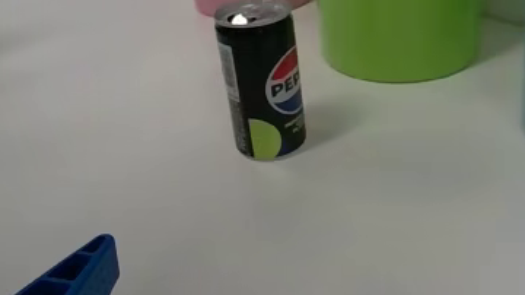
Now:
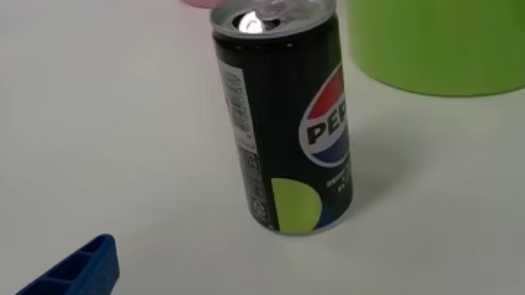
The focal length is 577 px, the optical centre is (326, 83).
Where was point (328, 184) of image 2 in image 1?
[286, 126]
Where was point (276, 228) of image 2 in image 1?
[252, 155]
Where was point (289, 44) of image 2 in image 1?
[260, 31]
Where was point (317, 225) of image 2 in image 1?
[278, 153]
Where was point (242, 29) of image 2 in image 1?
[233, 23]
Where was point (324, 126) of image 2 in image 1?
[282, 85]
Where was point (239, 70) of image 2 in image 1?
[230, 48]
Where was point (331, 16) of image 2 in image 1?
[287, 16]
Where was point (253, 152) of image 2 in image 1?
[237, 101]
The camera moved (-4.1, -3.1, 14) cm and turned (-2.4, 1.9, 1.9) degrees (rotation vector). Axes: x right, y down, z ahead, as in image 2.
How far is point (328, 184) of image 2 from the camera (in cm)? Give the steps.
In image 1: (286, 126)
Lens distortion: small
Corrected for the turn = (286, 126) rotated by (2.4, -1.9, -1.9) degrees = (268, 103)
Parallax in y = 103 - 184 = -81 px
Pixels from centre = 103 - 83 = 20 px
Depth = (focal length × move down - pixels from centre × move ahead) / parallax = (577 × (-3.1) - 20 × 14) / (-81) = (-1788.7 - 280) / (-81) = -2068.7 / (-81) = 25.5 cm
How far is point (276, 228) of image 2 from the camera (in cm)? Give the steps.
In image 1: (252, 155)
Lens distortion: small
Corrected for the turn = (252, 155) rotated by (2.4, -1.9, -1.9) degrees = (235, 134)
Parallax in y = 134 - 228 = -94 px
Pixels from centre = 134 - 83 = 51 px
Depth = (focal length × move down - pixels from centre × move ahead) / parallax = (577 × (-3.1) - 51 × 14) / (-94) = (-1788.7 - 714) / (-94) = -2502.7 / (-94) = 26.6 cm
